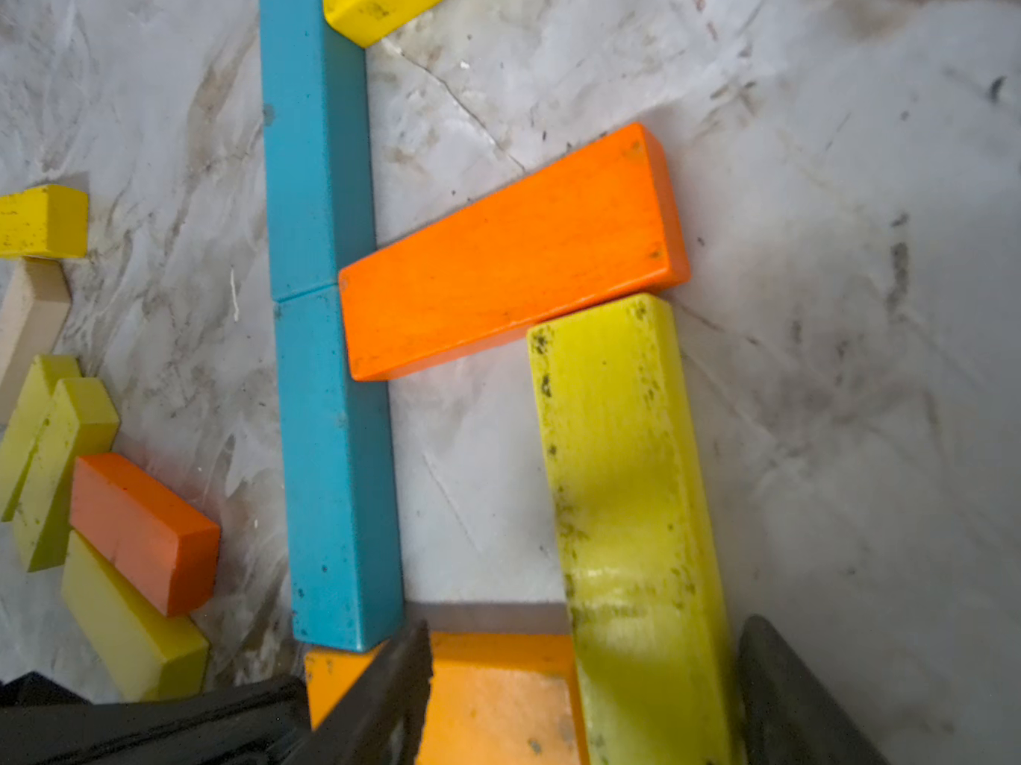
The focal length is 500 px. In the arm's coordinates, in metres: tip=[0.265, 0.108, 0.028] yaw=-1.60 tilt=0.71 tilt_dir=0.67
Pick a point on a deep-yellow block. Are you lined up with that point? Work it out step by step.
Deep-yellow block: pixel (618, 435)
Where the gripper would land if it went straight down: (590, 646)
Error right in the picture ~ 0.007 m
Error up in the picture ~ 0.038 m
Picture right, in the arm's axes = (cos(yaw), sin(yaw)) = (cos(-1.60), sin(-1.60)) = (-0.029, -1.000)
Picture up, in the arm's axes = (-sin(yaw), cos(yaw)) = (1.000, -0.029)
Move = error right * picture right + error up * picture up = 0.007 * (-0.029, -1.000) + 0.038 * (1.000, -0.029) = (0.038, -0.008) m
Goal = tip + move = (0.265, 0.108) + (0.038, -0.008) = (0.303, 0.100) m
Distance to move = sqrt(0.038**2 + (-0.008)**2) = 0.039 m
Lined up (within 0.02 m)? 0.039 >= 0.02, so no
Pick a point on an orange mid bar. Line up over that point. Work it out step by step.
Orange mid bar: pixel (573, 239)
Where the gripper would land if it went straight down: (590, 646)
Error right in the picture ~ -0.003 m
Error up in the picture ~ 0.074 m
Picture right, in the arm's axes = (cos(yaw), sin(yaw)) = (cos(-1.60), sin(-1.60)) = (-0.029, -1.000)
Picture up, in the arm's axes = (-sin(yaw), cos(yaw)) = (1.000, -0.029)
Move = error right * picture right + error up * picture up = -0.003 * (-0.029, -1.000) + 0.074 * (1.000, -0.029) = (0.074, 0.001) m
Goal = tip + move = (0.265, 0.108) + (0.074, 0.001) = (0.339, 0.109) m
Distance to move = sqrt(0.074**2 + 0.001**2) = 0.074 m
Lined up already (within 0.02 m)? 0.074 >= 0.02, so no
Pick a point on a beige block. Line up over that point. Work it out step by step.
Beige block: pixel (36, 301)
Where the gripper would land if it went straight down: (590, 646)
Error right in the picture ~ -0.301 m
Error up in the picture ~ 0.085 m
Picture right, in the arm's axes = (cos(yaw), sin(yaw)) = (cos(-1.60), sin(-1.60)) = (-0.029, -1.000)
Picture up, in the arm's axes = (-sin(yaw), cos(yaw)) = (1.000, -0.029)
Move = error right * picture right + error up * picture up = -0.301 * (-0.029, -1.000) + 0.085 * (1.000, -0.029) = (0.094, 0.299) m
Goal = tip + move = (0.265, 0.108) + (0.094, 0.299) = (0.359, 0.407) m
Distance to move = sqrt(0.094**2 + 0.299**2) = 0.313 m
Lined up already (within 0.02 m)? 0.313 >= 0.02, so no
